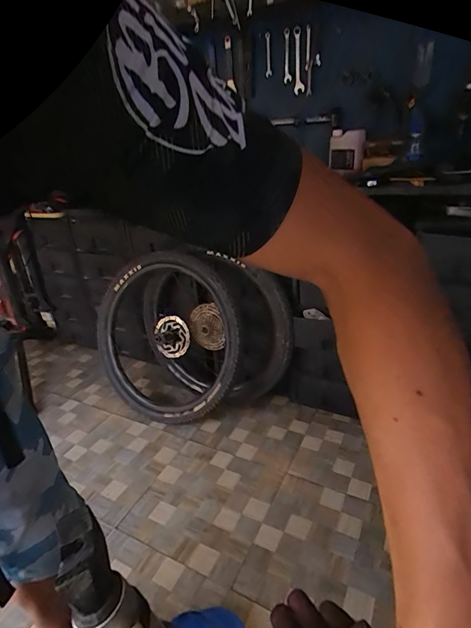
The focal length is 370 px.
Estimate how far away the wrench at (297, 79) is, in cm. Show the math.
Edge pixels: (298, 26), (299, 94)
Real size across the view ≈ 25.7 cm
Apparent size = √((299 - 298)² + (94 - 26)²) = 68 px
Distance = focal length × real size / apparent size = 370 × 25.7 / 68 = 139.8 cm
